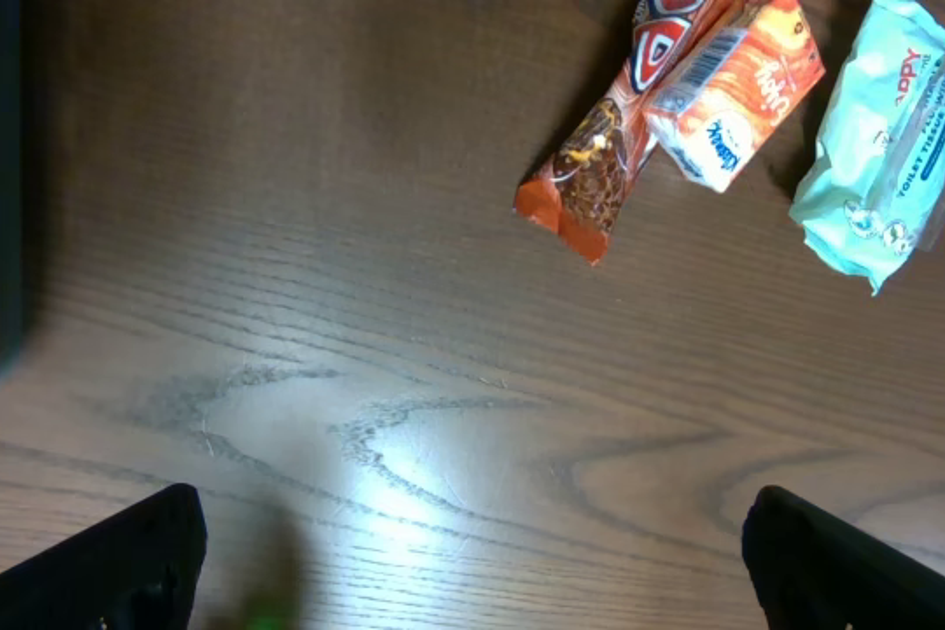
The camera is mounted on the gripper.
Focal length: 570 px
Query: The orange pack near 741,81 left of the gripper? Format: JSON
Result: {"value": false}
Query: What is the projected distance from the fingertips to the teal packet near 912,98 along the approach direction in inches? Format: JSON
Result: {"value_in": 7.9}
Query: How should I move — left/right, up/down — so the gripper aims at the teal packet near 912,98 in inches? Format: JSON Use signs: + is right and down.
Result: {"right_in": 7.8, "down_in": -1.9}
Query: Given the gripper's current pointing direction, how far ahead of the fingertips is the orange pack near 741,81 in inches? Format: JSON
Result: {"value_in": 7.1}
